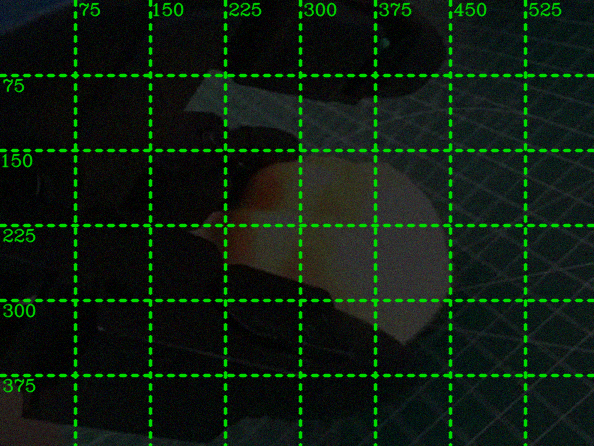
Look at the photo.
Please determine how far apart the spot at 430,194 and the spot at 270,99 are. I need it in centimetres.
13
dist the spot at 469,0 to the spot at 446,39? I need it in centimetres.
2
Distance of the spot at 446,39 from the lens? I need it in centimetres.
24
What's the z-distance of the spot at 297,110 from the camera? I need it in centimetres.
27
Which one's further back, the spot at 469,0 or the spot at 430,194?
spot at 469,0
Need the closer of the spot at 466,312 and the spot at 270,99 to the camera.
spot at 466,312
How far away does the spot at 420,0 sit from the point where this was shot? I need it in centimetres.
27
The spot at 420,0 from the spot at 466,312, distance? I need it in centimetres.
17
